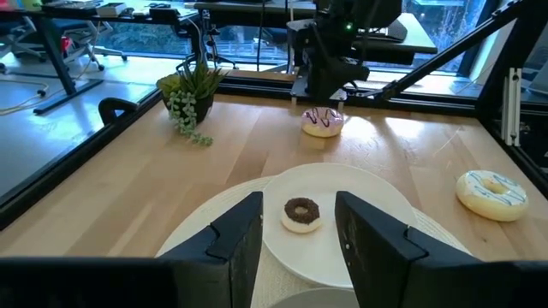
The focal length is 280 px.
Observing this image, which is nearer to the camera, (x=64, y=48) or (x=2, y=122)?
(x=2, y=122)

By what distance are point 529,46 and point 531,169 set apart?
9.40 inches

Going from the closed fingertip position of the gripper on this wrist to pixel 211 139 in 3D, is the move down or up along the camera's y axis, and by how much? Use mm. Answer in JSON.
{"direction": "up", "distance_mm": 52}

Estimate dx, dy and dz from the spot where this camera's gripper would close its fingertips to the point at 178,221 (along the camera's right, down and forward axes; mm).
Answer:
(-136, 63, 246)

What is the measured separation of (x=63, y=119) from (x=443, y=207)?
300.0 cm

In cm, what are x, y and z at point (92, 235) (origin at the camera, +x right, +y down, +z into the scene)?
(-22.3, 9.5, 33.4)

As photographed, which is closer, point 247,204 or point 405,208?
point 247,204

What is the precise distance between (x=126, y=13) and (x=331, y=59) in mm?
2000

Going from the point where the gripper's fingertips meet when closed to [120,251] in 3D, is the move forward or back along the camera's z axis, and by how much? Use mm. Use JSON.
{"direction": "forward", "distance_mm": 207}

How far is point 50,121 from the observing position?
95.11 inches

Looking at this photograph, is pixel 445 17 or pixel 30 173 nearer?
pixel 30 173

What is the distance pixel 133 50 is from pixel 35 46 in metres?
1.31

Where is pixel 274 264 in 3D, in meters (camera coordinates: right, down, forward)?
(-0.002, 0.119, 0.305)

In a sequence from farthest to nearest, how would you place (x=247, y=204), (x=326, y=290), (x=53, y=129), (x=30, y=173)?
1. (x=53, y=129)
2. (x=30, y=173)
3. (x=326, y=290)
4. (x=247, y=204)

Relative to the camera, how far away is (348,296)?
258 mm

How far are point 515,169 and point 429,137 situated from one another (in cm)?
14.2

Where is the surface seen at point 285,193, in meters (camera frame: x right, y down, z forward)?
(0.012, 0.051, 0.387)

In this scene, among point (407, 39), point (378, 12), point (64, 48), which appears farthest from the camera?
point (64, 48)

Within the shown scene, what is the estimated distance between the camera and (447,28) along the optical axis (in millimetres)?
3111

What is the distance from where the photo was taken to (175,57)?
365.4cm

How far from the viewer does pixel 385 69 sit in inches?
32.42

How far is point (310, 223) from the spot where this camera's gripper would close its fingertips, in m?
0.23

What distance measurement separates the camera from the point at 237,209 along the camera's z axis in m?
0.09

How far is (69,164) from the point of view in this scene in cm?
42.9

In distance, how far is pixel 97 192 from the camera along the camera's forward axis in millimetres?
396

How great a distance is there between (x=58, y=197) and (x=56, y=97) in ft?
10.48

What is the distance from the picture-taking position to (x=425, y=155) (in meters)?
0.49
